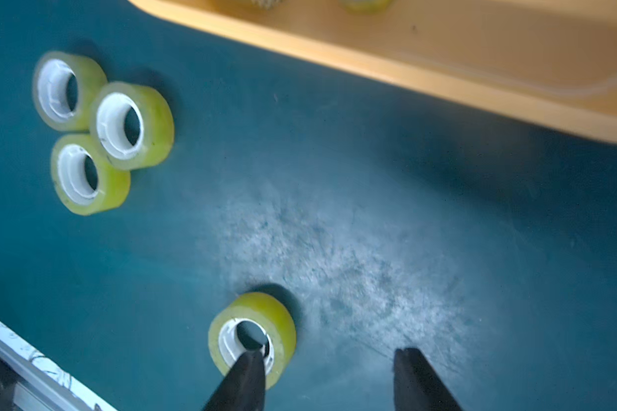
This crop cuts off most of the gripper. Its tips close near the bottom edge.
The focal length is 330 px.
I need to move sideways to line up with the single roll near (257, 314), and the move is 1.4 in left.
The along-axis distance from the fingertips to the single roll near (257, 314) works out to 3.0 in.
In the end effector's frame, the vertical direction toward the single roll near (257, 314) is down.
